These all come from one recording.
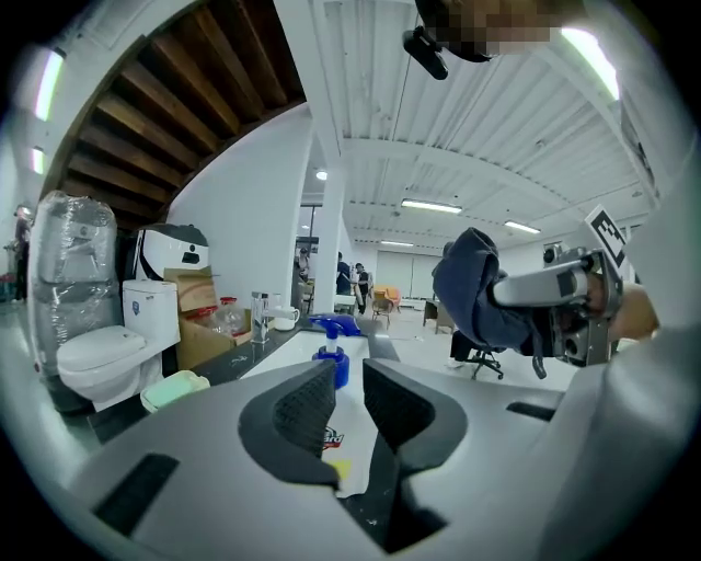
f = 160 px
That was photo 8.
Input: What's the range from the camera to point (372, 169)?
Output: 2.36 metres.
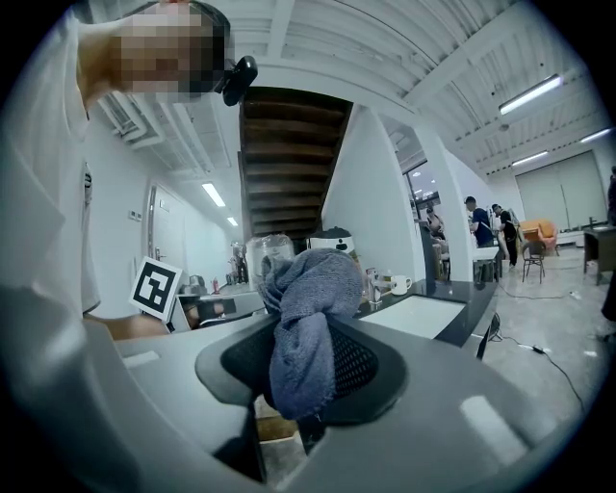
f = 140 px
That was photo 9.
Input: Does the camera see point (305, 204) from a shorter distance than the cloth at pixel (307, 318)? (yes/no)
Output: No.
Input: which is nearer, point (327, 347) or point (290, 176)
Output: Point (327, 347) is closer to the camera.
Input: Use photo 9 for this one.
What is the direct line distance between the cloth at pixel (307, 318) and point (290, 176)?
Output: Roughly 2.10 metres in a straight line.
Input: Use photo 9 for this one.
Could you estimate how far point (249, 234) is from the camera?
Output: Depth: 2.37 metres.
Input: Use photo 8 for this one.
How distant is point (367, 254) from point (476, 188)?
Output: 3.21 metres or so.
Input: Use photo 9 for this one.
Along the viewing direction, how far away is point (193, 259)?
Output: Point (193, 259) sits about 2.44 metres away.
